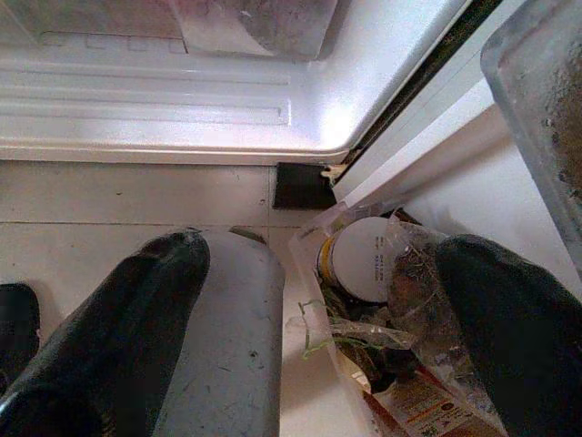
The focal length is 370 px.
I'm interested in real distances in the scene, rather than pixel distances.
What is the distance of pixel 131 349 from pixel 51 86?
1.347ft

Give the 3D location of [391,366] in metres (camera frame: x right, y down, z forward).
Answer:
(0.079, 0.120, 0.290)

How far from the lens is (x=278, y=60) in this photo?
41.3cm

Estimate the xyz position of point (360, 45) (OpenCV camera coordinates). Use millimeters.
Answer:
(61, -148, 325)

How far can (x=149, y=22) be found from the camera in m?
0.363

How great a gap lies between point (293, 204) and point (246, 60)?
0.179 meters

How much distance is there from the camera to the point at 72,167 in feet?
1.507

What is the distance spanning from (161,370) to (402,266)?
0.219 metres

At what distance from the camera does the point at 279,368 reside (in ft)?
0.350

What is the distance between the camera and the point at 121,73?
1.255ft

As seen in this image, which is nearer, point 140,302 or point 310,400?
point 140,302

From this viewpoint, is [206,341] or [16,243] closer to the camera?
[206,341]

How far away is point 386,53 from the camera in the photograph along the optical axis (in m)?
0.279

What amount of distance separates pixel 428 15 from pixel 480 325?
0.652ft

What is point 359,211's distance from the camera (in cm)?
37.9

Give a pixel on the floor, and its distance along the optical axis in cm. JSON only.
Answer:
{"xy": [110, 201], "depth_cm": 46.2}

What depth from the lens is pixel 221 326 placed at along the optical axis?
10.4cm

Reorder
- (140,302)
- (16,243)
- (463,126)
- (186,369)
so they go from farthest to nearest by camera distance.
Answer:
(16,243), (463,126), (186,369), (140,302)
